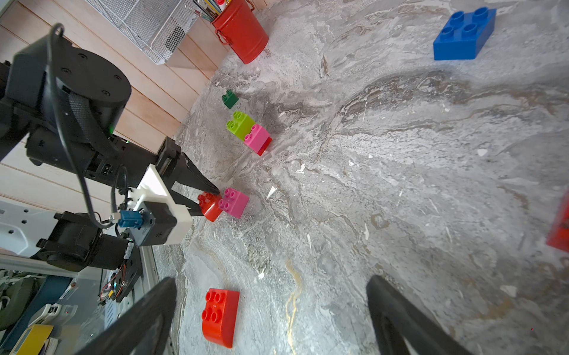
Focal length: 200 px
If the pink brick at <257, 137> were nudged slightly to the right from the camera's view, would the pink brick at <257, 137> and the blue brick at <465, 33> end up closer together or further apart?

closer together

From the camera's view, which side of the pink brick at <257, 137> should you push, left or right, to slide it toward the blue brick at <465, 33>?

left

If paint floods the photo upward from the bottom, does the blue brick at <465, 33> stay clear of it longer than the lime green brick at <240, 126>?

yes

